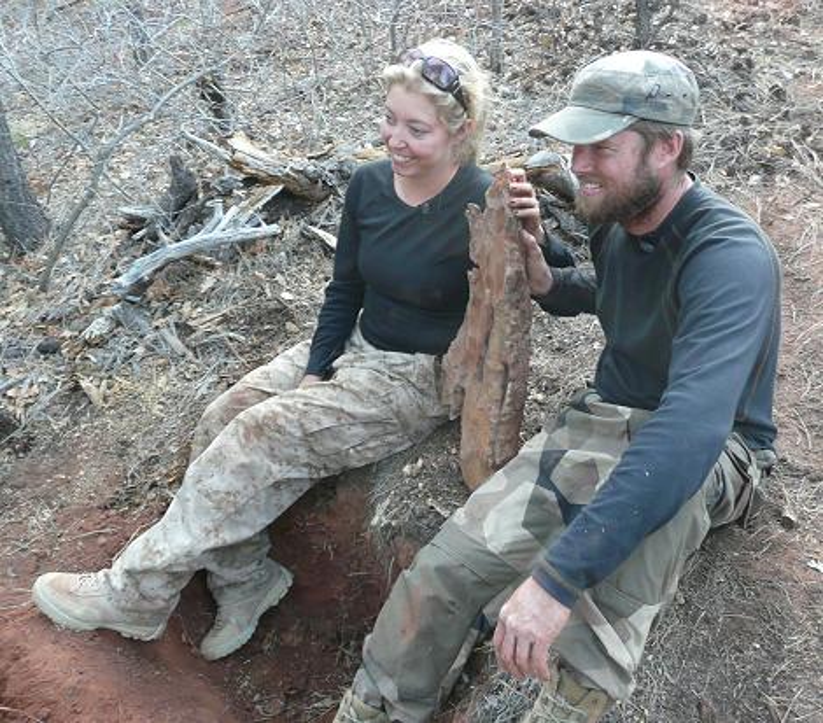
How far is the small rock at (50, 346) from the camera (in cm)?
467.2
